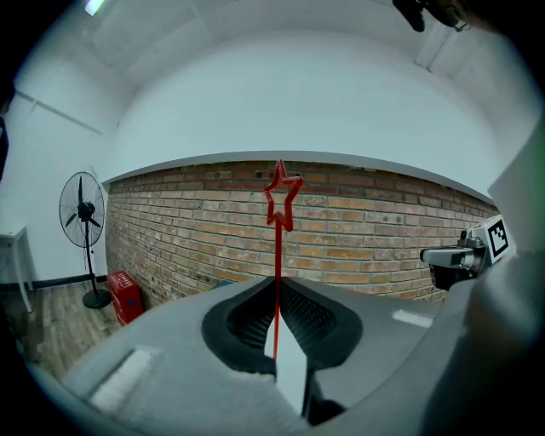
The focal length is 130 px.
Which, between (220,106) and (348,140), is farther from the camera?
(220,106)

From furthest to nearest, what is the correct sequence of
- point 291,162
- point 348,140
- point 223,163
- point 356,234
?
point 223,163 → point 291,162 → point 356,234 → point 348,140

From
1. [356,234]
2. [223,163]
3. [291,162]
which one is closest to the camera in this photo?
[356,234]

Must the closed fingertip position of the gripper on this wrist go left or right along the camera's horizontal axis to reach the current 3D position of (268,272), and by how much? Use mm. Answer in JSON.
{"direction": "left", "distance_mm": 32}

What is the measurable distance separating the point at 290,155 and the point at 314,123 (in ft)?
0.569

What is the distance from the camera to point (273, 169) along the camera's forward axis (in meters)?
0.608

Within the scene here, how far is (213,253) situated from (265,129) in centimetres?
64.7

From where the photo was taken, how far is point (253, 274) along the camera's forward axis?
1.921 ft

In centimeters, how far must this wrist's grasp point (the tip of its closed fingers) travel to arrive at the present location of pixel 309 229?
47.7

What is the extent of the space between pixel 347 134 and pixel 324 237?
0.449 metres

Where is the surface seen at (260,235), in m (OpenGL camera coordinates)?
(-0.064, -0.089, -0.596)

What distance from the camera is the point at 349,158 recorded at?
0.455 m

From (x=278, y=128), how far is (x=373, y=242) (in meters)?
0.663

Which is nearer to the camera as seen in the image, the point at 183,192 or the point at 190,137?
the point at 190,137

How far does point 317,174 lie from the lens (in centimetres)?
57.4

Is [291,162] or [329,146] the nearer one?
[329,146]

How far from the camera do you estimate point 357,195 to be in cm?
53.6

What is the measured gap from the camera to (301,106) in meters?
0.464

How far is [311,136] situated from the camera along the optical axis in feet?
1.471

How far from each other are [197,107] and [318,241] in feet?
3.352

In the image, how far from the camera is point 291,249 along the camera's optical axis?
56.8 centimetres

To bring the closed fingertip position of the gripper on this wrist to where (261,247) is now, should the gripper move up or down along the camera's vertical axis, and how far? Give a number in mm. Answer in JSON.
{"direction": "down", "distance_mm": 92}

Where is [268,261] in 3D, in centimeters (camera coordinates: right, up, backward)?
(-2.4, -20.8, -58.0)

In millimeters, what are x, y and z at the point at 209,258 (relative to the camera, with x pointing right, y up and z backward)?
(-350, -227, -633)

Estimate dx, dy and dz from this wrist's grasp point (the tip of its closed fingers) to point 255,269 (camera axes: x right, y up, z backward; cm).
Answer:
(-9.8, -20.2, -47.7)

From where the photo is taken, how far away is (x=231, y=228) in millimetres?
623

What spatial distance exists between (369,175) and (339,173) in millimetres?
157
